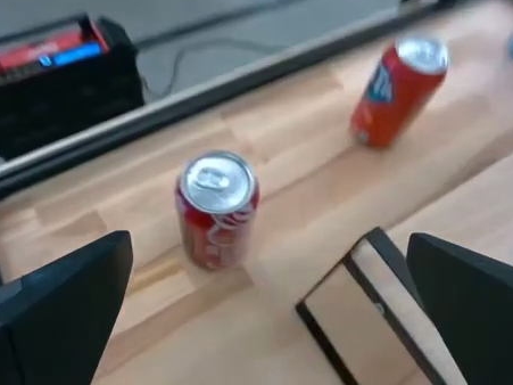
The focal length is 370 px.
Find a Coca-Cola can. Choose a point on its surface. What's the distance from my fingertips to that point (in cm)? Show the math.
Where the fingertips would meet: at (272, 247), depth ≈ 11.0 cm
Coca-Cola can: at (217, 207), depth ≈ 25.7 cm
Forward = object depth − fingertip depth = 25.7 − 11.0 = 14.7 cm
Right of the fingertips ≈ -2.4 cm
Down from the fingertips ≈ -0.2 cm
Distance = √(forward² + right² + down²) = √(14.7² + (-2.4)² + (-0.2)²) = 14.9 cm
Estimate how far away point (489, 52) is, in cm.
53.0
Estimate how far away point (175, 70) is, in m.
1.705
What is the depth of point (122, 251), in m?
0.099
